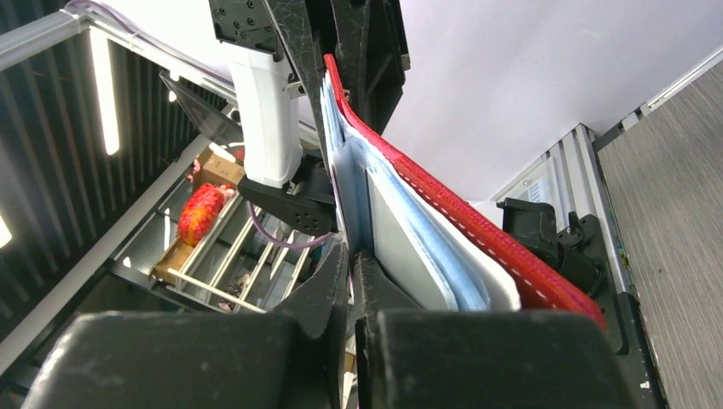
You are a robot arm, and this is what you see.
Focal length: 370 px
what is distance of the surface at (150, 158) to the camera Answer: 12.9 feet
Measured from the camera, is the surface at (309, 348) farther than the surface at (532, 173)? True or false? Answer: false
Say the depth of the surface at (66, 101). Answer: 8.1 feet
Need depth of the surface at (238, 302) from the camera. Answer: 11.8 feet
